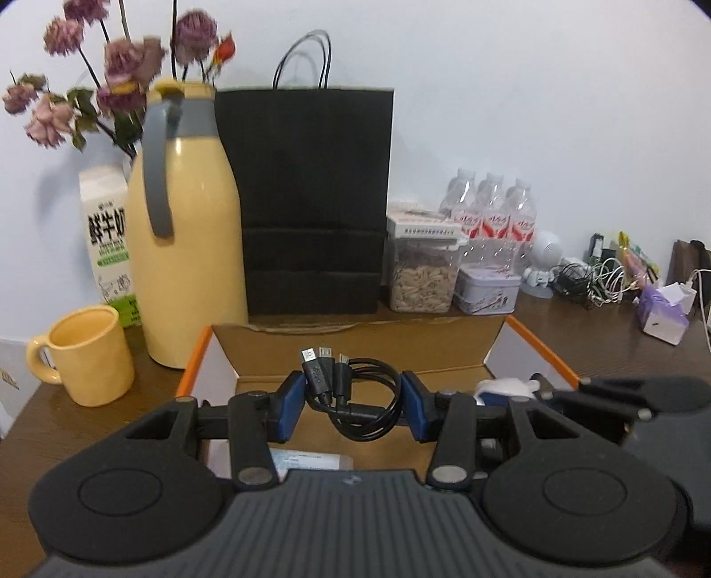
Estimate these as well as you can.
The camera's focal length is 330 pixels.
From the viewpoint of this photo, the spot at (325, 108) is 388 millimetres away.
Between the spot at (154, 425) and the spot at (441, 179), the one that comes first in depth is the spot at (154, 425).
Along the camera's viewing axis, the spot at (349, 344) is 336 millimetres out.
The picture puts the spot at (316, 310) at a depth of 494 millimetres.
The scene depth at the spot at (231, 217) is 329 millimetres.
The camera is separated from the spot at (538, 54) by 459 millimetres.
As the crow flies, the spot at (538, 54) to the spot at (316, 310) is 667 millimetres.
